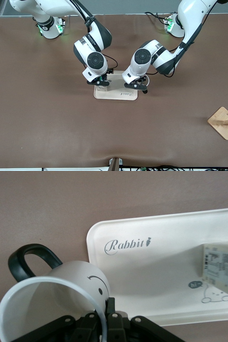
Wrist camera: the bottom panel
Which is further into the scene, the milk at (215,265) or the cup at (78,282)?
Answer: The milk, it's more distant.
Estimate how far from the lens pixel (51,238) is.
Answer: 0.256 m, roughly.
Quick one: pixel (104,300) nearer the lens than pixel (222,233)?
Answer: yes
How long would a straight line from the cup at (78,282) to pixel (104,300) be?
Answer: Straight line: 0.034 m.
